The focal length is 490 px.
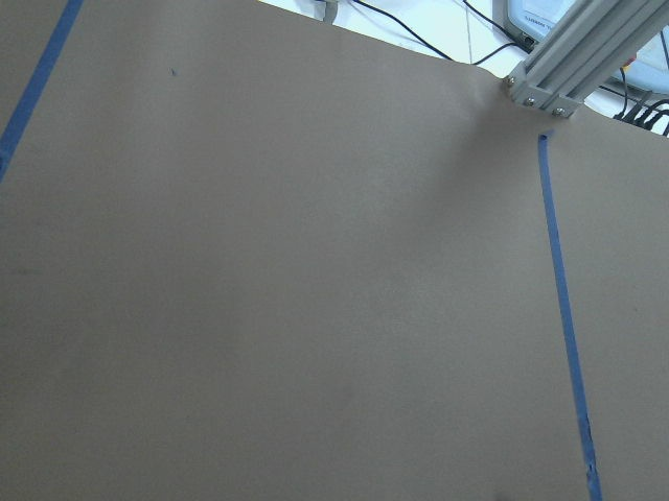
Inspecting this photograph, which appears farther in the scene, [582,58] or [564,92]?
[564,92]

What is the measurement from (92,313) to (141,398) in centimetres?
5.4

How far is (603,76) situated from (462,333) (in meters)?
0.266

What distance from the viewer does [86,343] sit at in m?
0.260

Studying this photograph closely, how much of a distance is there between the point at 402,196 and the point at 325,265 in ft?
0.296

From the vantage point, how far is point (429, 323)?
332 mm

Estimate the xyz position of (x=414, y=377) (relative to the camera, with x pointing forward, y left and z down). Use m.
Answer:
(0.312, -0.051, 0.080)

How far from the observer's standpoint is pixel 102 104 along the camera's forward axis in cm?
32.3

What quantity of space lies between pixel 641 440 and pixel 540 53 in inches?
12.63

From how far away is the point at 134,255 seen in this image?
0.288m

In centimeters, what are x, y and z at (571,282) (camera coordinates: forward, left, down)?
(39.0, -18.9, 2.3)

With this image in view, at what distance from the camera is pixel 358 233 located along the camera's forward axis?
13.58 inches

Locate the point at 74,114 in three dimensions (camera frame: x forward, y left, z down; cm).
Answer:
(31.4, 16.8, -9.0)

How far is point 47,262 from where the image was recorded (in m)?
0.271

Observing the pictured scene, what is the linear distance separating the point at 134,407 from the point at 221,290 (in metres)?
0.080

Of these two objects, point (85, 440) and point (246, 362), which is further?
point (246, 362)

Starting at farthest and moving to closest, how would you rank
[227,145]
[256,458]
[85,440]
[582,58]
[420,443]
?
[582,58]
[227,145]
[420,443]
[256,458]
[85,440]

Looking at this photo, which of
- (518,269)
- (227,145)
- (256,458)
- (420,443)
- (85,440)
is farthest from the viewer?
(518,269)

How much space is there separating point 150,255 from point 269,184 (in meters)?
0.094

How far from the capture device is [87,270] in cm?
27.6

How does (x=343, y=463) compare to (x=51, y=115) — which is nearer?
(x=343, y=463)

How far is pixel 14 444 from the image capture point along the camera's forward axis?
232 millimetres

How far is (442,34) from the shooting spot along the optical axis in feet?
2.108
